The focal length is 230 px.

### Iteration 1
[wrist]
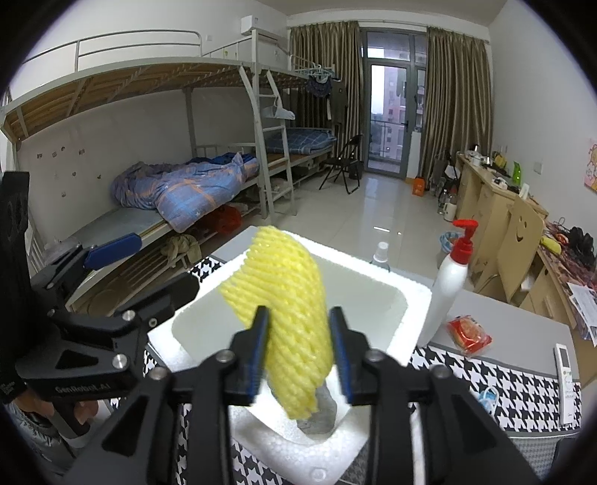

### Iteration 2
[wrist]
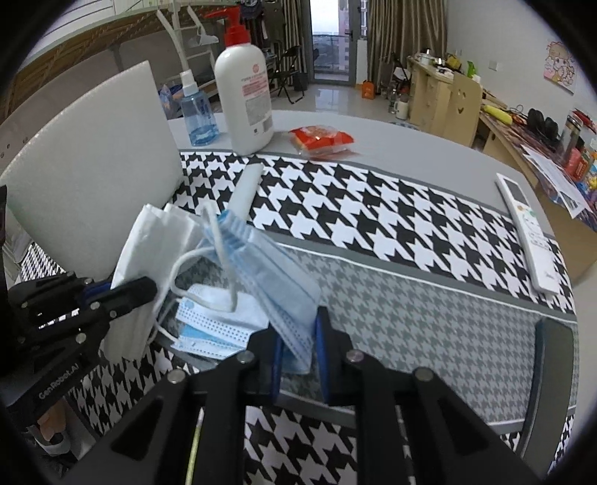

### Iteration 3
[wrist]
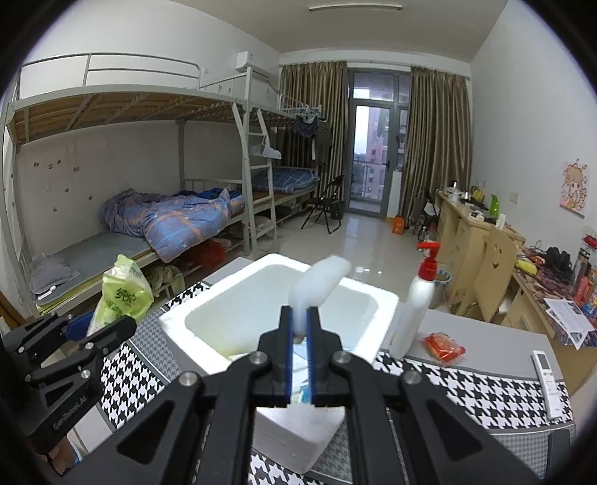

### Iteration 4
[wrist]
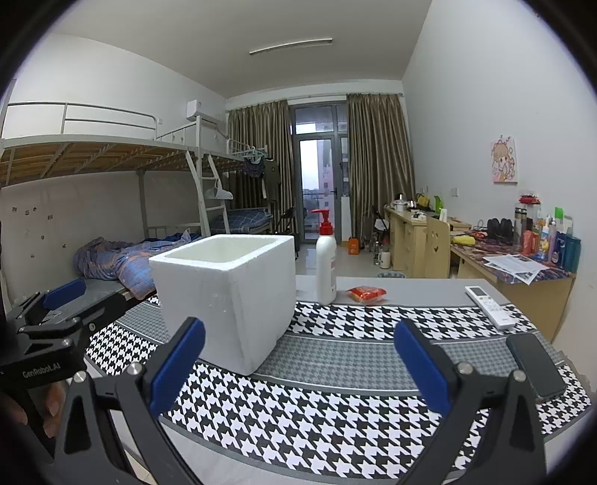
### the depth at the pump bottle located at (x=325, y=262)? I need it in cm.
About 45.7 centimetres.

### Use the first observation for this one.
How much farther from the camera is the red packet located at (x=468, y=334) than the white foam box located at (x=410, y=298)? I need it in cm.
The red packet located at (x=468, y=334) is farther by 10.8 centimetres.

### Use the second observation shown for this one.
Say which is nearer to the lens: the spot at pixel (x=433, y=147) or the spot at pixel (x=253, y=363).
The spot at pixel (x=253, y=363) is closer to the camera.

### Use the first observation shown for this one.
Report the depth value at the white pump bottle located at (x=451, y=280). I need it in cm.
22.8 centimetres from the camera.

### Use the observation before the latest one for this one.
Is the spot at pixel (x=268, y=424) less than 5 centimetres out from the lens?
nope

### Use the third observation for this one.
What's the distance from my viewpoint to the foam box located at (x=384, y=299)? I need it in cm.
22.4 centimetres.

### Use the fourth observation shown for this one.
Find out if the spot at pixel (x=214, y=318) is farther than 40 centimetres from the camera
nope

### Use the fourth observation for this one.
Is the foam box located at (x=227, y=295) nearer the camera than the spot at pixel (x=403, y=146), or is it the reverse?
the foam box located at (x=227, y=295)

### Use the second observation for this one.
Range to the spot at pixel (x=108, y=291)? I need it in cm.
I'd say 10.5 centimetres.

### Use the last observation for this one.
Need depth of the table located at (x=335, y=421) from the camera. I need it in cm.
Approximately 20.4 centimetres.

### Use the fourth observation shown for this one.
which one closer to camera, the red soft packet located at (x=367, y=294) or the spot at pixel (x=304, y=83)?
The red soft packet located at (x=367, y=294) is nearer.

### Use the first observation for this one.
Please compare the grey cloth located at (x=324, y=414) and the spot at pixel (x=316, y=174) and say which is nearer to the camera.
The grey cloth located at (x=324, y=414) is in front.

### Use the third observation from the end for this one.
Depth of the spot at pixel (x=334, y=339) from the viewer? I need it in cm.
Somewhere near 9.2 centimetres.

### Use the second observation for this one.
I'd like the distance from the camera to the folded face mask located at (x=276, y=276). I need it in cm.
10.0 centimetres or so.

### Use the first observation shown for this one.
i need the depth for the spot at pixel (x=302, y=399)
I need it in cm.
The spot at pixel (x=302, y=399) sits about 8.9 centimetres away.

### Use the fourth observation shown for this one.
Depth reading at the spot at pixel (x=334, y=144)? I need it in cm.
Roughly 376.3 centimetres.

